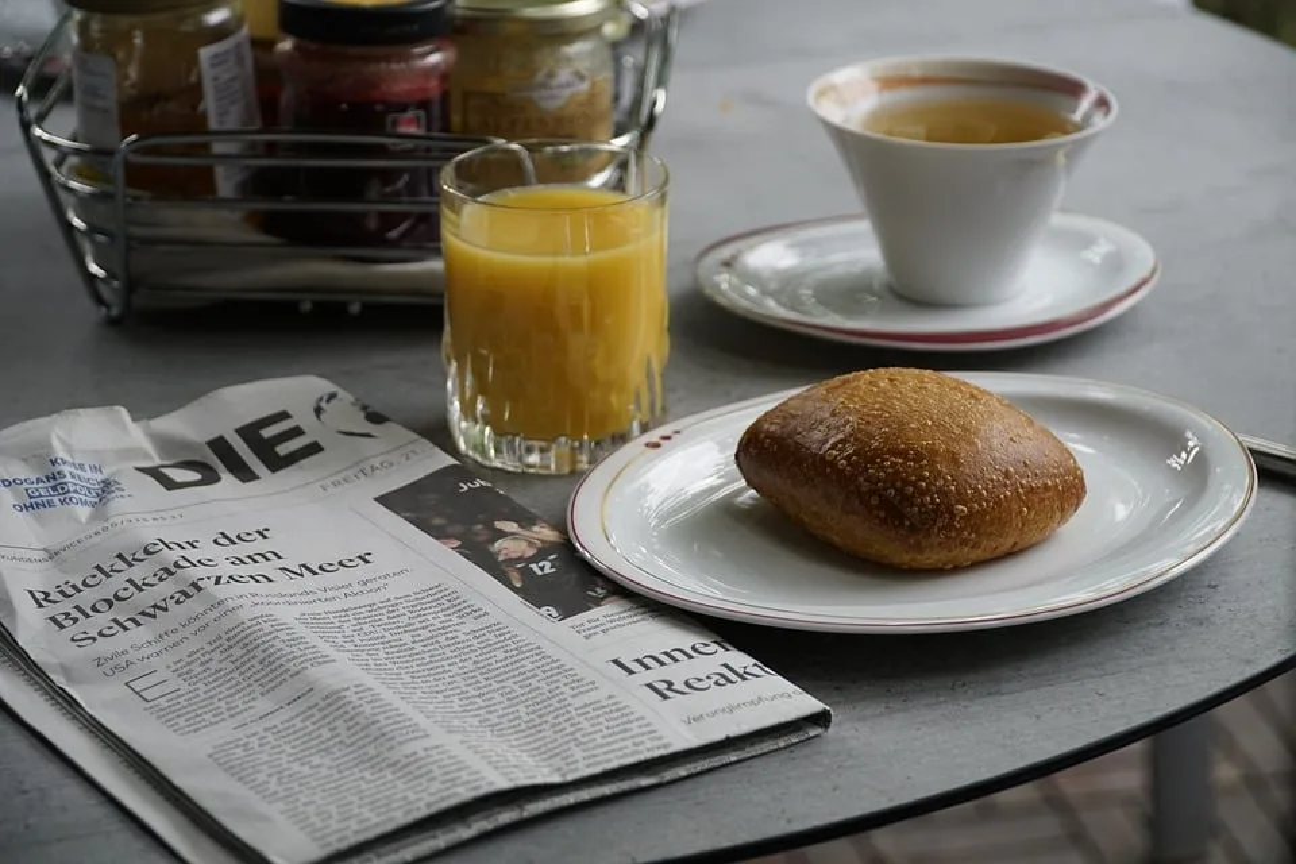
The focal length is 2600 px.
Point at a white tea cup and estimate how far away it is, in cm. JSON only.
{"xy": [959, 185], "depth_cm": 83.4}
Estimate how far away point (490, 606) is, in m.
0.693
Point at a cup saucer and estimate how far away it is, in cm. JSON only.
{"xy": [874, 315], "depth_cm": 85.9}
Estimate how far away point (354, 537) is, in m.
0.730
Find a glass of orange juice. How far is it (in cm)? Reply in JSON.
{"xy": [554, 300], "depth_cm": 76.9}
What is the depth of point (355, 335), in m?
0.872
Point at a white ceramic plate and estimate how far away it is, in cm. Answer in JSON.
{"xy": [810, 583], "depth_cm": 70.1}
